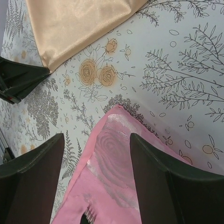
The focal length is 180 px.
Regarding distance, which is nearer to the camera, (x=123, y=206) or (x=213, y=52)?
(x=213, y=52)

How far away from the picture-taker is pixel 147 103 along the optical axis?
0.213 metres

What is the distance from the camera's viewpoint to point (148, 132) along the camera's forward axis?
0.618 ft

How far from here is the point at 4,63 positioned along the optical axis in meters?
0.314

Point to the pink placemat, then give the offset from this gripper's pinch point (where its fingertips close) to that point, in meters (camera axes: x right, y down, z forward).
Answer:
(121,154), offset (0.023, 0.028, 0.063)

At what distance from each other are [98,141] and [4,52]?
1.441 ft

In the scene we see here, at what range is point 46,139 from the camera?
1.209 feet

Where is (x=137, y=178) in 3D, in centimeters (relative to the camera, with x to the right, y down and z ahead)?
(1.7, 4.3, 12.1)

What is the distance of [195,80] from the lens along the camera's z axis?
0.178 m

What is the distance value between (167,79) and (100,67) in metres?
0.100

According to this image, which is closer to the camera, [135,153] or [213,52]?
[135,153]

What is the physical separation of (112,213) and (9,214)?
0.717 feet

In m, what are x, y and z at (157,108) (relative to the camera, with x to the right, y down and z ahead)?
(0.049, -0.003, 0.205)

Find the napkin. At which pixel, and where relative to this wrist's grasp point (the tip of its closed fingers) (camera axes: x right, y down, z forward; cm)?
[75, 23], offset (-4.4, -15.9, 13.2)

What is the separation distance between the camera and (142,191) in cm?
10.8

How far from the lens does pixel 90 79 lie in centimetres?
27.2

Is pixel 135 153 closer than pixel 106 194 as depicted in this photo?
Yes

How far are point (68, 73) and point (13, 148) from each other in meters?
0.329

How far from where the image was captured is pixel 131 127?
192 mm
